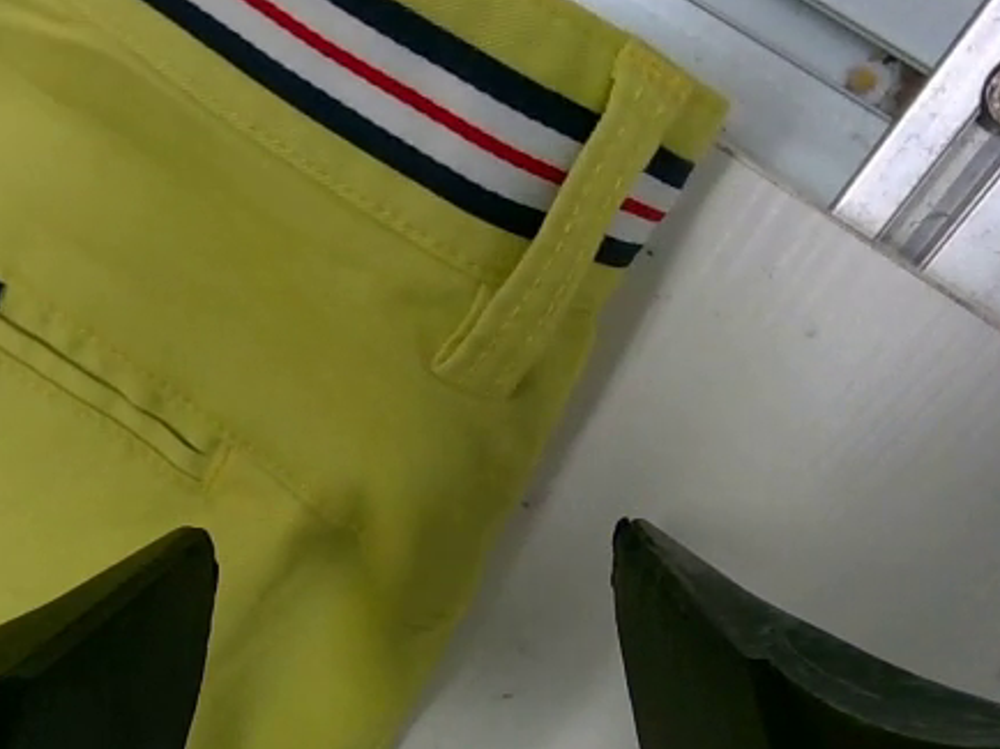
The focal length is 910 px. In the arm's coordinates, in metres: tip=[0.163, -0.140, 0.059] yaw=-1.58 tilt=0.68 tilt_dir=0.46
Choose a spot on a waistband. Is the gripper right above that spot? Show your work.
Waistband: pixel (411, 47)
Where the gripper would land: (450, 503)
Offset right in the picture ≈ 0.004 m
Offset up in the picture ≈ 0.074 m
Picture right, in the arm's axes = (cos(yaw), sin(yaw)) = (cos(-1.58), sin(-1.58)) = (-0.009, -1.000)
Picture up, in the arm's axes = (-sin(yaw), cos(yaw)) = (1.000, -0.009)
Move = offset right · picture right + offset up · picture up = 0.004 · (-0.009, -1.000) + 0.074 · (1.000, -0.009) = (0.074, -0.005) m
Target = tip + move = (0.163, -0.140) + (0.074, -0.005) = (0.237, -0.145) m
Length of the move = √(0.074² + (-0.005)²) = 0.074 m
Lined up (within 0.02 m)? 0.074 ≥ 0.02, so no
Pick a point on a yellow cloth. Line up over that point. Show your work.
Yellow cloth: pixel (259, 342)
Where the gripper would land: (450, 503)
Offset right in the picture ≈ -0.033 m
Offset up in the picture ≈ 0.029 m
Picture right, in the arm's axes = (cos(yaw), sin(yaw)) = (cos(-1.58), sin(-1.58)) = (-0.009, -1.000)
Picture up, in the arm's axes = (-sin(yaw), cos(yaw)) = (1.000, -0.009)
Move = offset right · picture right + offset up · picture up = -0.033 · (-0.009, -1.000) + 0.029 · (1.000, -0.009) = (0.029, 0.033) m
Target = tip + move = (0.163, -0.140) + (0.029, 0.033) = (0.192, -0.107) m
Length of the move = √(0.029² + 0.033²) = 0.044 m
Already lined up (within 0.02 m)? 0.044 ≥ 0.02, so no
